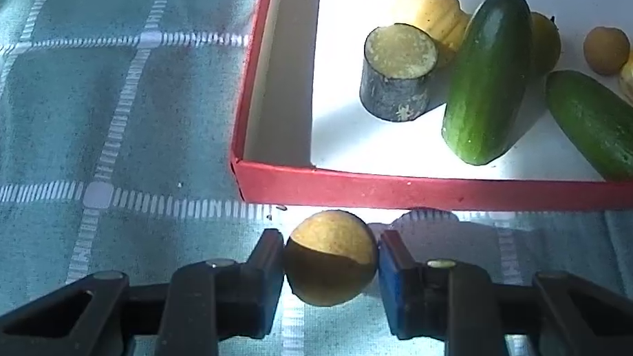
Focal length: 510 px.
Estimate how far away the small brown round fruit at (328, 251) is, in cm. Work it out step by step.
True span ≈ 2.7 cm
Opposite edges: (314, 214), (346, 300)
Apparent span = sqrt((346 - 314)^2 + (300 - 214)^2) = 92 px
Distance = focal length * true span / apparent span = 510 * 2.7 / 92 = 15.0 cm
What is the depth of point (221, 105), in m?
0.25
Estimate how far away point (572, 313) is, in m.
0.08
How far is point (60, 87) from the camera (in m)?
0.25
